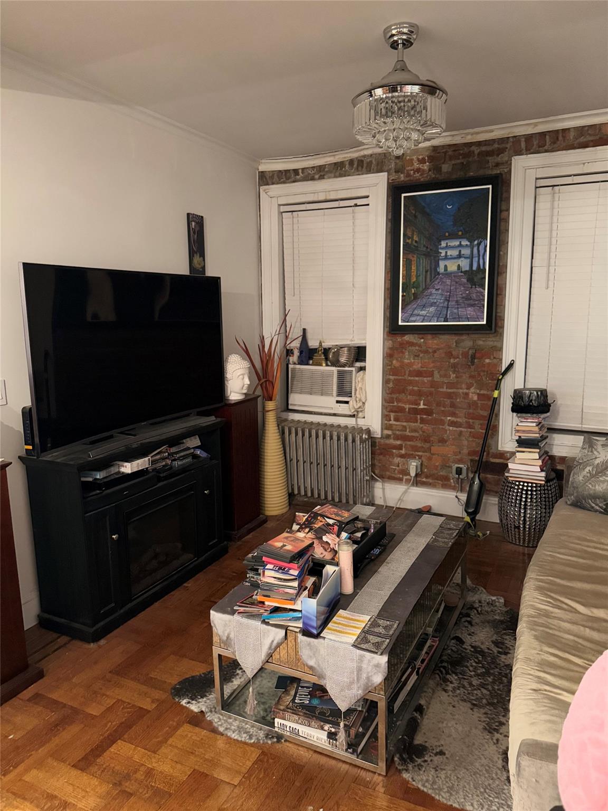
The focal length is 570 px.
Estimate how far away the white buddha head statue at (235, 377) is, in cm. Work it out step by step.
Endpoints: (236, 353), (237, 400)
True size ≈ 30.8 cm
Size in pixels = sqrt((237 - 236)^2 + (400 - 353)^2) = 47 px
Distance from the camera = focal length * true size / size in pixels = 570 * 30.8 / 47 = 373.5 cm
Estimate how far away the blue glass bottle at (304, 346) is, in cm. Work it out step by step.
Endpoints: (305, 328), (303, 365)
True size ≈ 29.2 cm
Size in pixels = sqrt((305 - 303)^2 + (365 - 328)^2) = 37 px
Distance from the camera = focal length * true size / size in pixels = 570 * 29.2 / 37 = 449.8 cm
